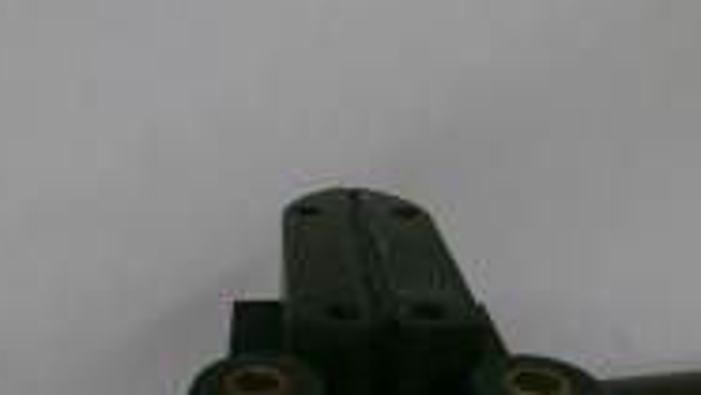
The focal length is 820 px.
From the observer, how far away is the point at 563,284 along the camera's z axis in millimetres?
129

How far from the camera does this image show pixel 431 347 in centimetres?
8.0

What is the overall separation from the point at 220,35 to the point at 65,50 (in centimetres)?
3.1

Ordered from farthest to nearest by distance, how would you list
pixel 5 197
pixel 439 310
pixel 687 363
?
pixel 5 197
pixel 687 363
pixel 439 310

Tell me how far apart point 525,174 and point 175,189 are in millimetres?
59

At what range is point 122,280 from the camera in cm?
13.4

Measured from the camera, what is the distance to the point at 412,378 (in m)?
0.08

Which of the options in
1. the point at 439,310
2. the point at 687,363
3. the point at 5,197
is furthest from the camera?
the point at 5,197

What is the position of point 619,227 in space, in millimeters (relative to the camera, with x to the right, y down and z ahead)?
(42, 5, 133)

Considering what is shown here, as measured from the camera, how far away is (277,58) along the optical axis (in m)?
0.15

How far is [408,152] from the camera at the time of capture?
0.14m

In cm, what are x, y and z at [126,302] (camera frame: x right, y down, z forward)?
(-3.7, 1.7, 13.2)

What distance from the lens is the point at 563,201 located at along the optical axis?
0.14 metres

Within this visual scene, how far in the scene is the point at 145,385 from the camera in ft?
0.41

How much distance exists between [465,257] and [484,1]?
0.171ft

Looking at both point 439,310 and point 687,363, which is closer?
point 439,310

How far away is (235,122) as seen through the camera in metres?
0.15

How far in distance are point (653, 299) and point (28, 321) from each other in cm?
10.0

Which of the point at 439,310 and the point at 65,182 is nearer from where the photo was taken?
the point at 439,310

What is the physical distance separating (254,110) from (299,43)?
0.65 inches

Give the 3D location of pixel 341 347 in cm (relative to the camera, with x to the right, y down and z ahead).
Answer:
(-0.1, 1.5, 8.0)

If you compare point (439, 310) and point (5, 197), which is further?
point (5, 197)

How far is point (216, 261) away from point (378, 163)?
0.03m
